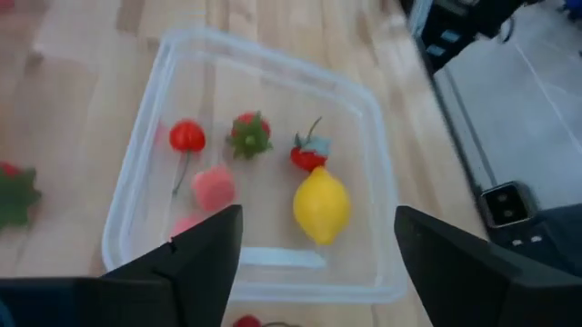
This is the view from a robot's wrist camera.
> Against the lemon near <322, 205>, is the strawberry near <247, 140> down or up in the picture?
up
> Picture the gripper moving 0.3 m forward the way it points: would its fingertips end up short of the strawberry near <247, 140>? (yes/no)
no
> Based on the image, should the gripper go right or left to steer clear of the strawberry near <247, 140>?
right
> In this image, should the gripper shift left or right to narrow the gap between itself and the lemon near <322, 205>?
right
